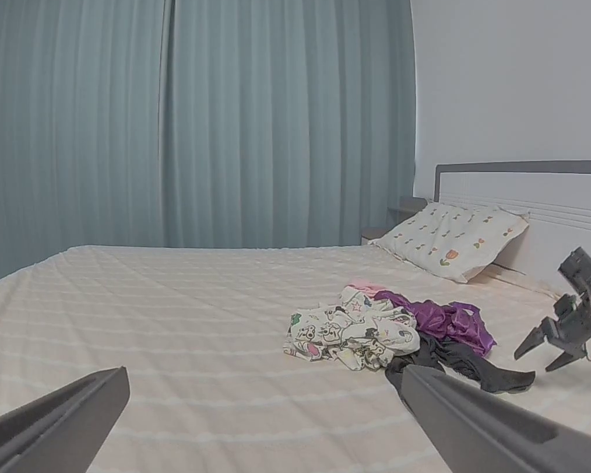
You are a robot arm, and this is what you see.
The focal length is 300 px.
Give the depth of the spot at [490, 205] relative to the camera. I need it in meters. It's roughly 1.22 m from the lens.
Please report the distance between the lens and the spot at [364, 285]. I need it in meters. Its depth is about 0.77 m.
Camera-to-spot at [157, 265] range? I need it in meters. I'd say 1.18 m.
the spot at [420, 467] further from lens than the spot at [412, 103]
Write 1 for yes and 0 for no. 0
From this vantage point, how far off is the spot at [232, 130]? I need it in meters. It's 1.74 m away.
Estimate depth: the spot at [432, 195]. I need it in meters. The camera is 1.75 m from the spot at [432, 195].
